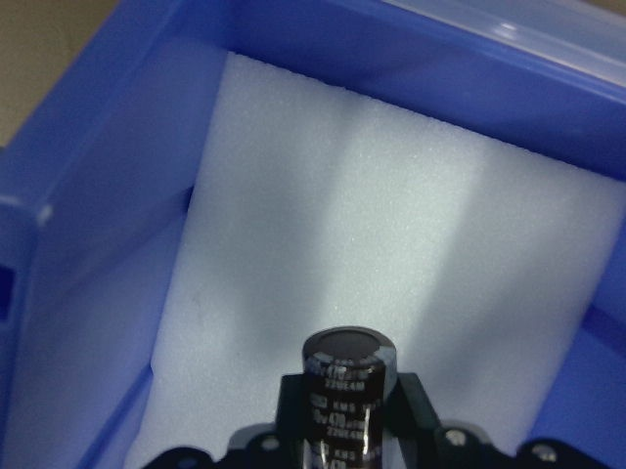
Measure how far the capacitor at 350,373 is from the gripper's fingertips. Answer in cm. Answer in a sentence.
The distance separating the capacitor at 350,373 from the fingertips is 3.6 cm.

